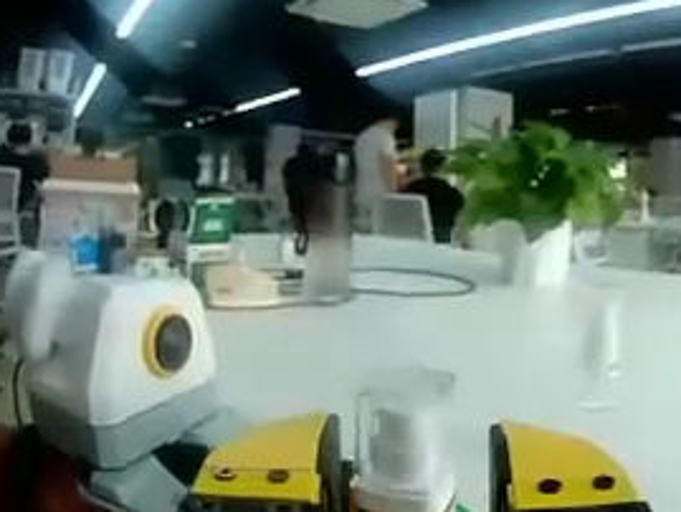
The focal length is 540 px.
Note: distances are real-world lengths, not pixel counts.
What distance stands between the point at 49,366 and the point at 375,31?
16.070 feet

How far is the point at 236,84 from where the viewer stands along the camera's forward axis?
561.3 cm

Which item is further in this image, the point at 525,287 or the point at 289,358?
the point at 525,287

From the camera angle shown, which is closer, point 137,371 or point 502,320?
point 137,371

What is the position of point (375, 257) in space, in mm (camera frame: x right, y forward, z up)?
(93, 1413, -4)

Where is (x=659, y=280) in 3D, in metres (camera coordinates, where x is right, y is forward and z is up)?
(0.683, 1.021, -0.074)

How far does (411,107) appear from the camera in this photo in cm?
571.0

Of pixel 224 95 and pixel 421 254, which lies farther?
pixel 224 95

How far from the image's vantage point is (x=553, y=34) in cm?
430.0

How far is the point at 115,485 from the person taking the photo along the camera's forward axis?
0.546 ft

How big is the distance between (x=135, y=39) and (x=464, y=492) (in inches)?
229.49

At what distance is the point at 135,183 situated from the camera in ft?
3.833

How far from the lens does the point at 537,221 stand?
0.911 m

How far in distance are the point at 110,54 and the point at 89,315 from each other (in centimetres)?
598.6

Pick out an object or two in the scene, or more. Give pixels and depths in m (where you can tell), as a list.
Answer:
- clear cover (406, 434)
- potted plant (537, 176): 0.881 m
- vial (606, 340): 0.303 m

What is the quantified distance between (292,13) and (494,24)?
5.855ft

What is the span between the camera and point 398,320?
75.6 cm

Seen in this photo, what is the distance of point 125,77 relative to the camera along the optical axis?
212.38 inches
